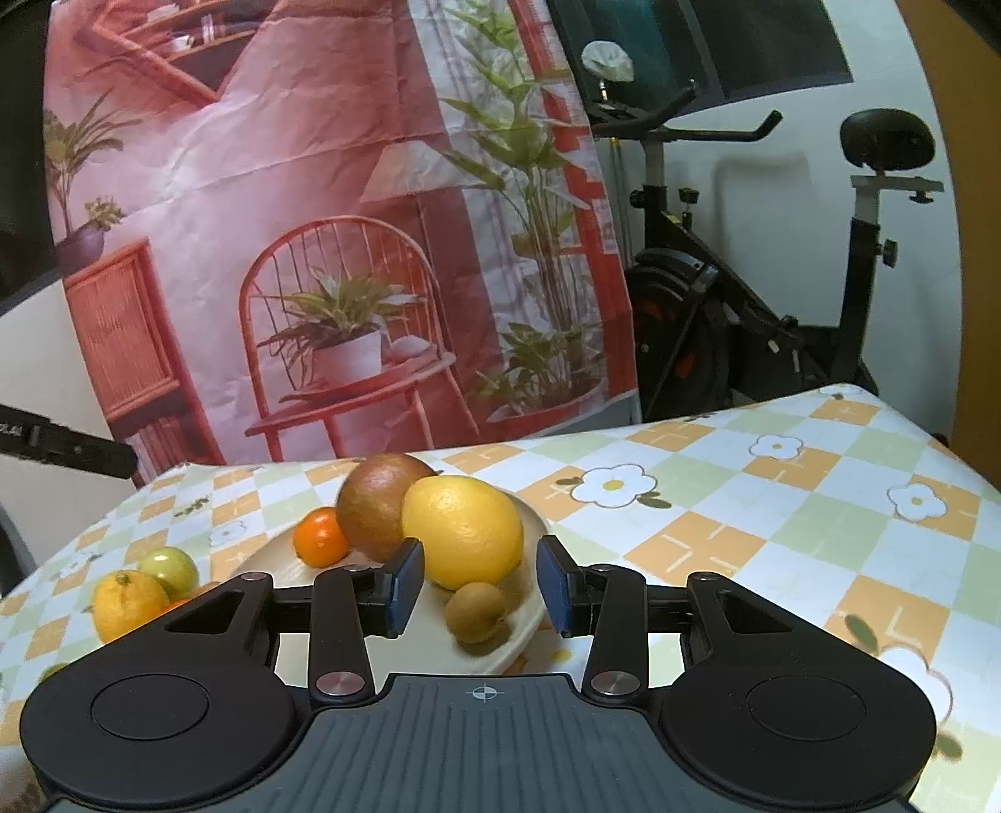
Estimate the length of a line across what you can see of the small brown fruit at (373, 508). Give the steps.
Actual size ≈ 6.3 cm
Endpoints: (355, 548), (401, 453)
Apparent size = √((401 − 355)² + (548 − 453)²) = 106 px
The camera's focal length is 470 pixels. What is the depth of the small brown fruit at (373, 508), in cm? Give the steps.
Distance = focal length × actual size ÷ apparent size = 470 × 6.3 ÷ 106 = 27.9 cm
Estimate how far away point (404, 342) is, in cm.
99.3
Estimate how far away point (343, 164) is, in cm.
83.1
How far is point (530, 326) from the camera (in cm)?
111.2
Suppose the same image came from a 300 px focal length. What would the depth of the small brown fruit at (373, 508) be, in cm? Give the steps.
Distance = focal length × actual size ÷ apparent size = 300 × 6.3 ÷ 106 = 17.8 cm
